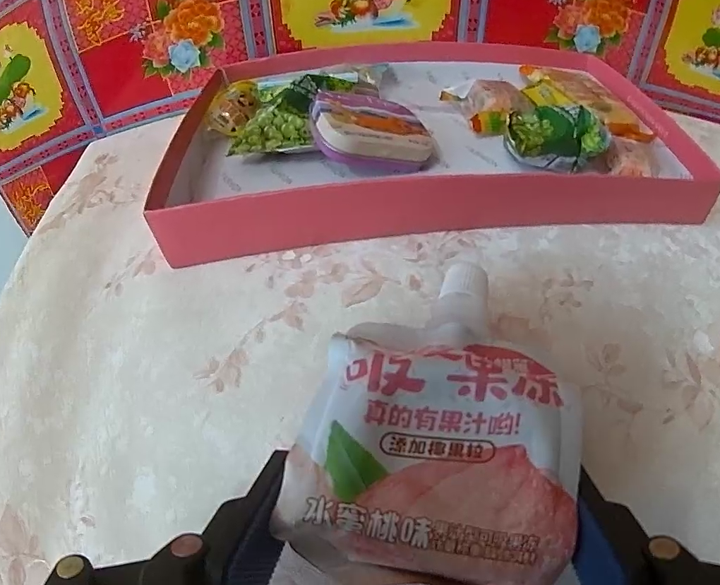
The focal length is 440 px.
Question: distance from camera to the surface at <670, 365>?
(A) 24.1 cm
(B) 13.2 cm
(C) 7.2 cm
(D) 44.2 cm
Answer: (B)

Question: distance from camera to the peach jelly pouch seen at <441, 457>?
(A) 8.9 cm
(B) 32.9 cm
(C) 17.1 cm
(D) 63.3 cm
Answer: (A)

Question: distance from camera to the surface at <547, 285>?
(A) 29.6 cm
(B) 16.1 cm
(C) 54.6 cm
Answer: (B)

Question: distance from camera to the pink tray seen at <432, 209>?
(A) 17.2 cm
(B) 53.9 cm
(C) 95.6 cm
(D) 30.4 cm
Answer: (A)

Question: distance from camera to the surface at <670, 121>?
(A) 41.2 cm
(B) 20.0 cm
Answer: (B)

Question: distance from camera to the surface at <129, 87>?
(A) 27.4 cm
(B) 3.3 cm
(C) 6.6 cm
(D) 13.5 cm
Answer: (A)

